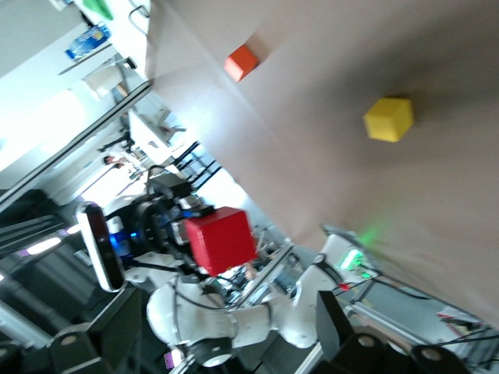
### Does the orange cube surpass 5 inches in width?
No.

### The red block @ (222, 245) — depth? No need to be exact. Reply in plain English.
Somewhere near 13 inches.

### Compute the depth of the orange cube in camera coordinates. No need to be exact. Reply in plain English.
I'd say 27 inches.

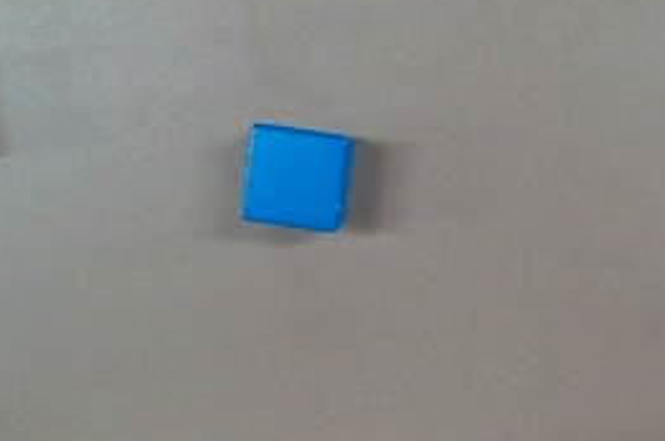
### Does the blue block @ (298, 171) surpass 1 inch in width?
Yes.

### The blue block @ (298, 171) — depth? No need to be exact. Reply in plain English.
Somewhere near 20 inches.

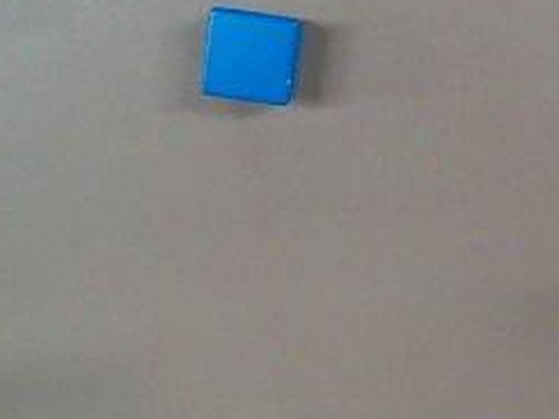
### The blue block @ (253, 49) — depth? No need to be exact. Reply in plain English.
Somewhere near 20 inches.

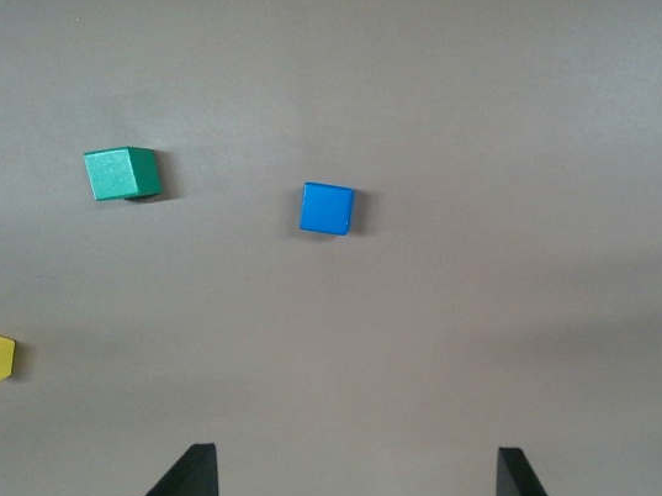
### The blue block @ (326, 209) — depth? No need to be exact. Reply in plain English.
Somewhere near 20 inches.

